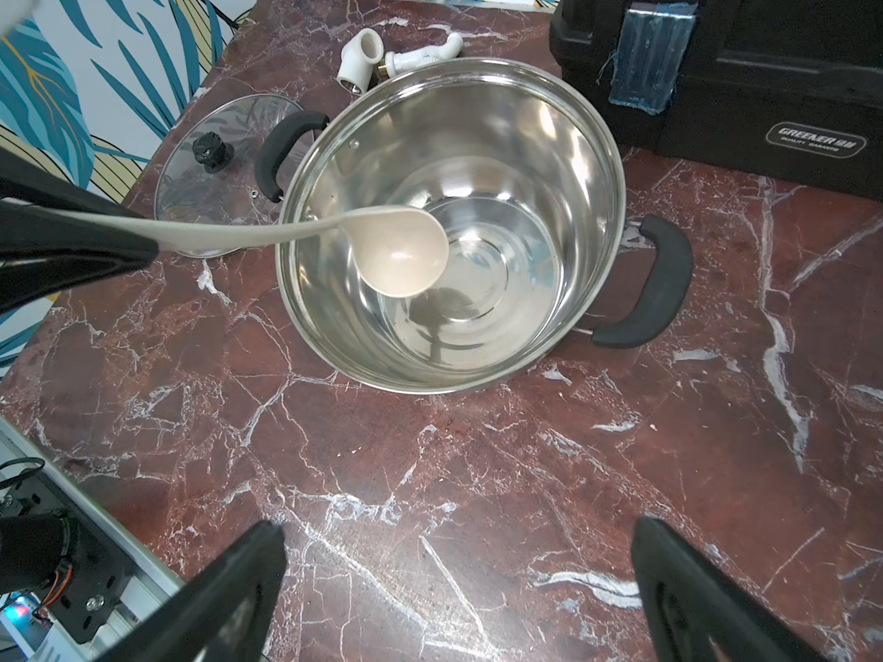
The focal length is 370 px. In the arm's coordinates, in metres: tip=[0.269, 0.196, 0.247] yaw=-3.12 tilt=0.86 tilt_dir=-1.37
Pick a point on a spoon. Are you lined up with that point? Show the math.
Spoon: at (398, 238)
Spot straight below the gripper: (513, 500)
Error right in the picture ≈ -0.081 m
Error up in the picture ≈ 0.193 m
Picture right, in the arm's axes = (cos(yaw), sin(yaw)) = (cos(-3.12), sin(-3.12)) = (-1.000, -0.022)
Picture up, in the arm's axes = (-sin(yaw), cos(yaw)) = (0.022, -1.000)
Move = error right * picture right + error up * picture up = -0.081 * (-1.000, -0.022) + 0.193 * (0.022, -1.000) = (0.085, -0.191) m
New position = tip + move = (0.269, 0.196) + (0.085, -0.191) = (0.354, 0.005) m
Length of the move = sqrt(0.085^2 + (-0.191)^2) = 0.209 m
Lined up (within 0.02 m)? 0.209 >= 0.02, so no
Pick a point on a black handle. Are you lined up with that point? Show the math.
Black handle: at (648, 320)
Spot straight below the gripper: (513, 500)
Error right in the picture ≈ 0.089 m
Error up in the picture ≈ 0.092 m
Picture right, in the arm's axes = (cos(yaw), sin(yaw)) = (cos(-3.12), sin(-3.12)) = (-1.000, -0.022)
Picture up, in the arm's axes = (-sin(yaw), cos(yaw)) = (0.022, -1.000)
Move = error right * picture right + error up * picture up = 0.089 * (-1.000, -0.022) + 0.092 * (0.022, -1.000) = (-0.087, -0.094) m
New position = tip + move = (0.269, 0.196) + (-0.087, -0.094) = (0.182, 0.102) m
Length of the move = sqrt((-0.087)^2 + (-0.094)^2) = 0.128 m
Lined up (within 0.02 m)? 0.128 >= 0.02, so no
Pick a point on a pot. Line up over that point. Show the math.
Pot: at (475, 141)
Spot straight below the gripper: (513, 500)
Error right in the picture ≈ -0.014 m
Error up in the picture ≈ 0.284 m
Picture right, in the arm's axes = (cos(yaw), sin(yaw)) = (cos(-3.12), sin(-3.12)) = (-1.000, -0.022)
Picture up, in the arm's axes = (-sin(yaw), cos(yaw)) = (0.022, -1.000)
Move = error right * picture right + error up * picture up = -0.014 * (-1.000, -0.022) + 0.284 * (0.022, -1.000) = (0.020, -0.284) m
New position = tip + move = (0.269, 0.196) + (0.020, -0.284) = (0.289, -0.088) m
Length of the move = sqrt(0.020^2 + (-0.284)^2) = 0.285 m
Lined up already (within 0.02 m)? 0.285 >= 0.02, so no
